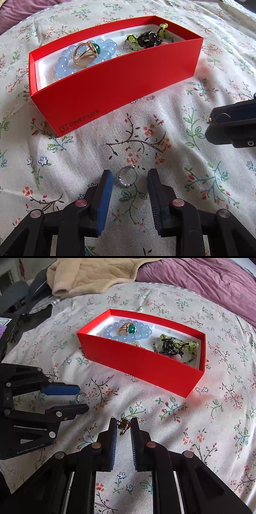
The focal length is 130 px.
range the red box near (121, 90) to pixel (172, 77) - 0.065 m
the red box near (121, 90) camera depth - 0.136 m
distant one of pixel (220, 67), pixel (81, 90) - pixel (220, 67)
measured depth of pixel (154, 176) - 0.103 m
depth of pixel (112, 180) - 0.109 m
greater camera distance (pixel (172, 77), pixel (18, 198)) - pixel (172, 77)
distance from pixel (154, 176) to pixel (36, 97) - 0.103 m
